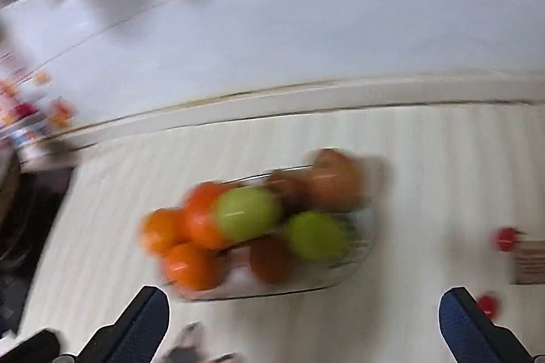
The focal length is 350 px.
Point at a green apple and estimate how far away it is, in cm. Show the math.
Pixel: (247, 213)
Endpoints: (215, 222), (280, 201)
Size in the image = √((280 − 215)² + (222 − 201)²) = 68 px
Real size ≈ 6.8 cm
Distance from the camera = focal length × real size / size in the image = 350 × 6.8 / 68 = 35.0 cm
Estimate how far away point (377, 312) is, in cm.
34.0
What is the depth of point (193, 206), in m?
0.38
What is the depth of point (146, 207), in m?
0.52
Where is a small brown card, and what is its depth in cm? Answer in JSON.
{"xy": [538, 261], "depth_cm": 30.6}
